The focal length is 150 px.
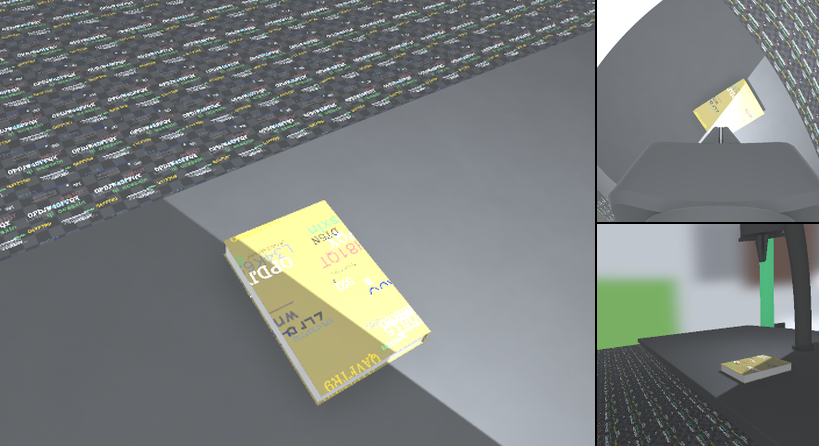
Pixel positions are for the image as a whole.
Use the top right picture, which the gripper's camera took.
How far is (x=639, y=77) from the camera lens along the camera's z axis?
0.48 meters

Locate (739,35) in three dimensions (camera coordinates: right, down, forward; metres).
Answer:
(0.094, -0.233, 0.420)

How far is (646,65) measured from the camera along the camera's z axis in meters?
0.47

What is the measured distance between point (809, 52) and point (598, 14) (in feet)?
4.25

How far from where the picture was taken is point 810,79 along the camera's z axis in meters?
0.98

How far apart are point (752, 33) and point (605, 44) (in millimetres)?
927

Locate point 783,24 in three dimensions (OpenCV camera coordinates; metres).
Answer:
(0.554, -0.654, 0.911)

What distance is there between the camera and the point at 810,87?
99.2 cm

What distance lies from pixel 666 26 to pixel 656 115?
1.005 ft

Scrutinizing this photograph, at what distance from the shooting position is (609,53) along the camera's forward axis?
47.5 cm

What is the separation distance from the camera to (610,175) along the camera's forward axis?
61.5cm

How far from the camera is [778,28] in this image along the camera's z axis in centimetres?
92.4

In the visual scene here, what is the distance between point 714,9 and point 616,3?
32.6 centimetres

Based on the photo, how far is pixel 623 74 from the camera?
0.49 meters

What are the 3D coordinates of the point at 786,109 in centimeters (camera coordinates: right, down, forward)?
(25.9, -0.4, 45.5)

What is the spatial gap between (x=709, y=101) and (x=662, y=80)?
0.17 metres

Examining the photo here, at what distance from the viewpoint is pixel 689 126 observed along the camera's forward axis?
0.50 meters
